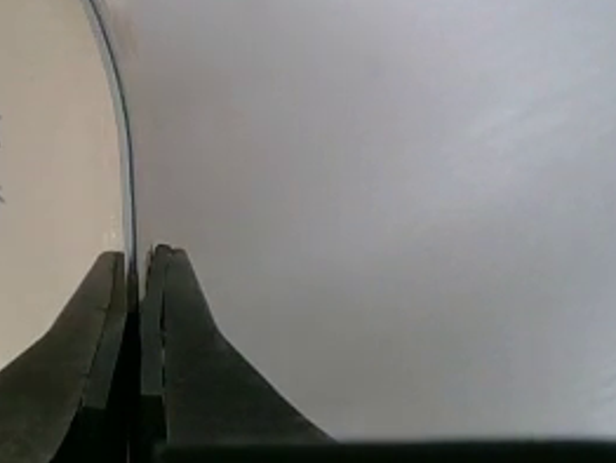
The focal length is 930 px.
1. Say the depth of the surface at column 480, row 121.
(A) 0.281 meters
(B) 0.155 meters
A
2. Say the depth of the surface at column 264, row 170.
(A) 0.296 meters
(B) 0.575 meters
A
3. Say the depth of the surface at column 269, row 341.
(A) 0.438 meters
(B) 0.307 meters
B
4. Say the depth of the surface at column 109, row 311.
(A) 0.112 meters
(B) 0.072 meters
A
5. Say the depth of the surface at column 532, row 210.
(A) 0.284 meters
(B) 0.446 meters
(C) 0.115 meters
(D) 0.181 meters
A
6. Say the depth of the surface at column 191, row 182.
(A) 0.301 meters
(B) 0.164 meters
A
